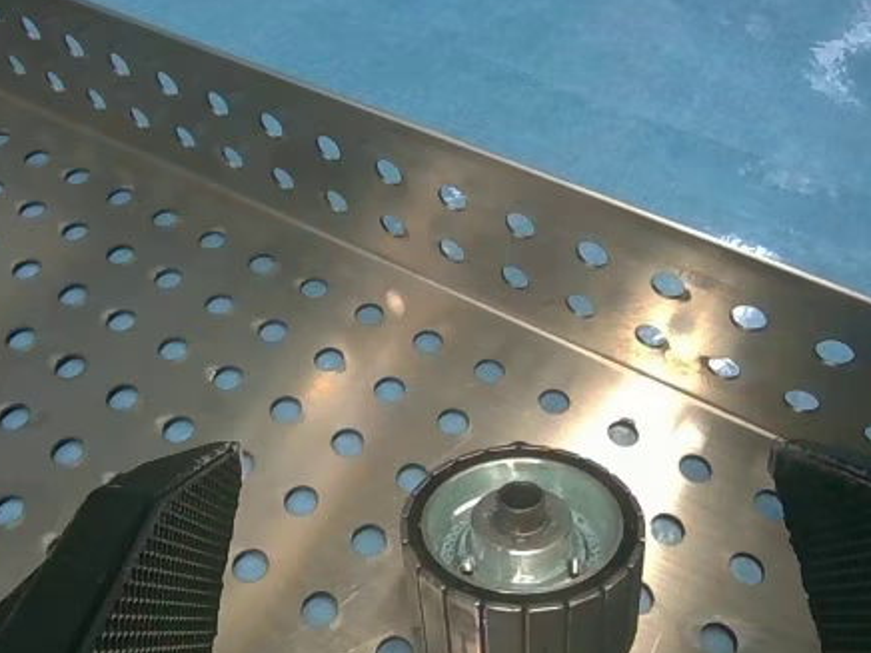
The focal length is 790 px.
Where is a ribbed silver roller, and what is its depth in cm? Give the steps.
Location: (520, 534)
Opposite edges: (410, 575), (640, 575)
Span in the image = 640 - 410 = 230 px
Actual span: about 3.7 cm
Depth = focal length * actual span / span in the image = 790 * 3.7 / 230 = 12.7 cm
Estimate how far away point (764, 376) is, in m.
0.16
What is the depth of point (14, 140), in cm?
23.3
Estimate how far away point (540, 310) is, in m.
0.19
